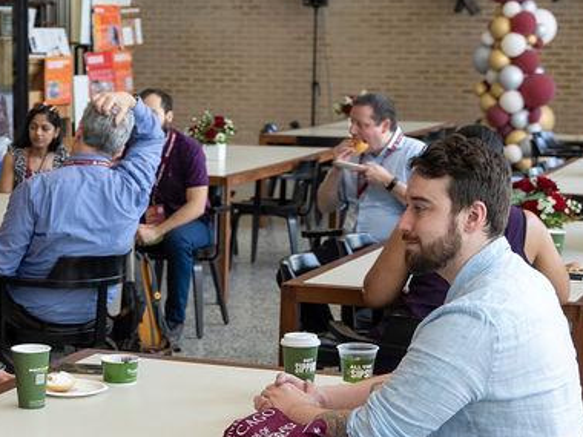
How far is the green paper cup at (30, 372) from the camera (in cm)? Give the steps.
Edges: (30, 343), (30, 409)
Real size: about 14.8 cm
Size in the image = 409 - 343 = 66 px
Focal length: about 1550 px
Distance from the camera = focal length * real size / size in the image = 1550 * 14.8 / 66 = 347.6 cm
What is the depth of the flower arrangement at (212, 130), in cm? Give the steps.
Edges: (188, 129), (235, 129)
Real size: about 29.3 cm
Size in the image = 235 - 188 = 47 px
Distance from the camera = focal length * real size / size in the image = 1550 * 29.3 / 47 = 966.3 cm
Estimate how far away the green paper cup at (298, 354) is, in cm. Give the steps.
Edges: (301, 331), (301, 381)
Real size: about 11.6 cm
Size in the image = 381 - 331 = 50 px
Distance from the camera = focal length * real size / size in the image = 1550 * 11.6 / 50 = 359.6 cm
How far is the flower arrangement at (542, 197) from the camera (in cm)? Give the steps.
Edges: (516, 179), (576, 220)
Real size: about 28.4 cm
Size in the image = sqrt((576 - 516)^2 + (220 - 179)^2) = 73 px
Distance from the camera = focal length * real size / size in the image = 1550 * 28.4 / 73 = 603.0 cm
